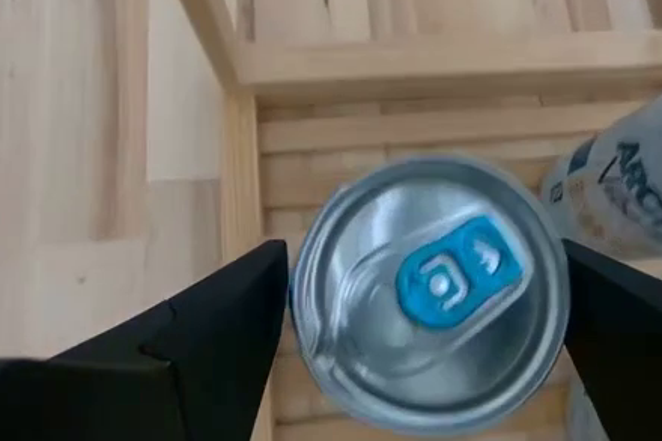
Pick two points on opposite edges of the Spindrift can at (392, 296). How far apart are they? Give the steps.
True span ≈ 5.1 cm
Edges: (292, 296), (567, 296)
Apparent span = 567 - 292 = 275 px
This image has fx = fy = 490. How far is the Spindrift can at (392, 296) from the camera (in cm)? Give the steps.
Distance = focal length · true span / apparent span = 490 · 5.1 / 275 = 9.1 cm
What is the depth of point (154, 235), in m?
0.22
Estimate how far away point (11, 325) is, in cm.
20.6
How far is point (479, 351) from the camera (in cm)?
8.9
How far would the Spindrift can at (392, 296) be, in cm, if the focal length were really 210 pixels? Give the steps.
Distance = focal length · true span / apparent span = 210 · 5.1 / 275 = 3.9 cm
